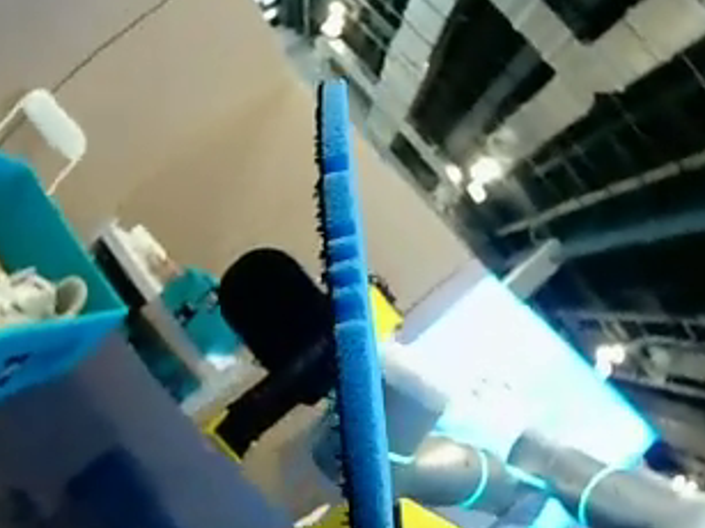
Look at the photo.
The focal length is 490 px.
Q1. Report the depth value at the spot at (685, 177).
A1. 4.271 m.

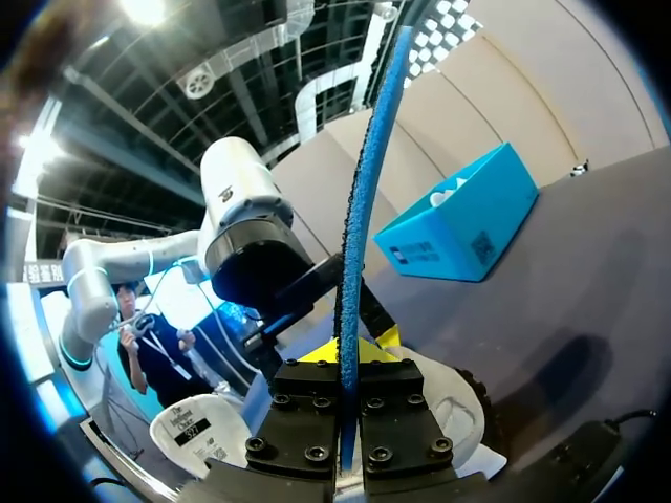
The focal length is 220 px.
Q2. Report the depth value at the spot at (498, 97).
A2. 1.356 m.

